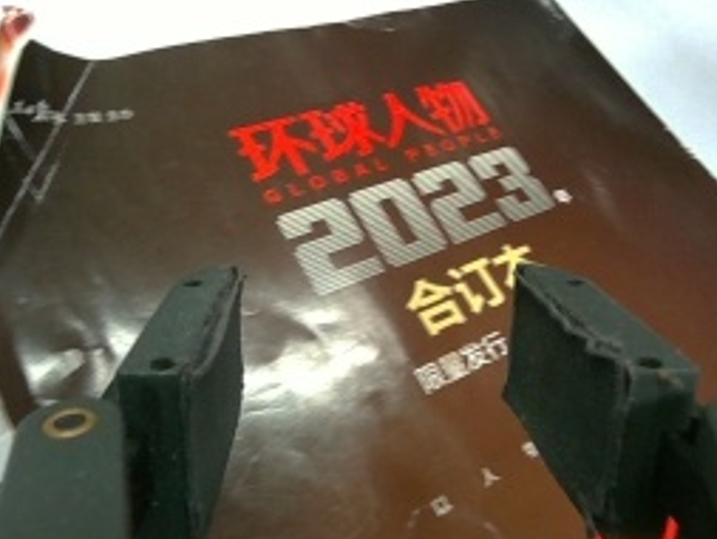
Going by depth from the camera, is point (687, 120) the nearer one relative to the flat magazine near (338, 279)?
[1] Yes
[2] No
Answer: [2] No
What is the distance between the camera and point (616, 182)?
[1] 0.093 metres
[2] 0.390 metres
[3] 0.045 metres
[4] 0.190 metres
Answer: [4] 0.190 metres
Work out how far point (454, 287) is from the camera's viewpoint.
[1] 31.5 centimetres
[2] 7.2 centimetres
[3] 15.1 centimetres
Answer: [3] 15.1 centimetres
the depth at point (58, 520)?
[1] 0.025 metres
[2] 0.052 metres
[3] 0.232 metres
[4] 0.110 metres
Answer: [2] 0.052 metres
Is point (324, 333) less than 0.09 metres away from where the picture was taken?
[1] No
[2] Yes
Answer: [1] No
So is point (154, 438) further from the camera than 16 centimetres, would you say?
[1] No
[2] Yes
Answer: [1] No
